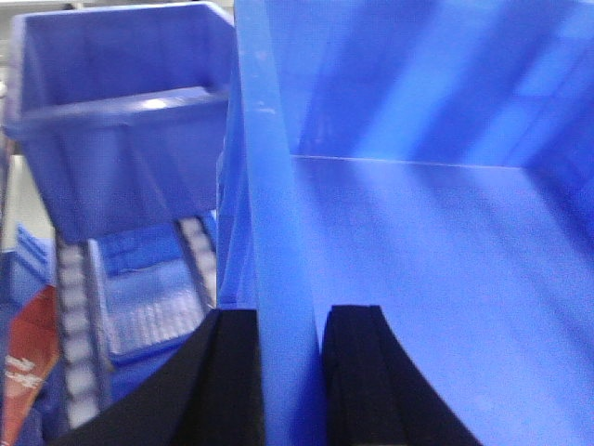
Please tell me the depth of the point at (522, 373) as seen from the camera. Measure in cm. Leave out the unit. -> 29.7
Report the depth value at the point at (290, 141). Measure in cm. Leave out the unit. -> 38.7
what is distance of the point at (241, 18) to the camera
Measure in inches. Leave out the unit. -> 8.1
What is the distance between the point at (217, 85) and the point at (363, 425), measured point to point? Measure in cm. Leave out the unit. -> 80.3
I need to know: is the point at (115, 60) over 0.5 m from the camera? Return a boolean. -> true
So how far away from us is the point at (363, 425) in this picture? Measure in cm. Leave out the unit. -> 7.3
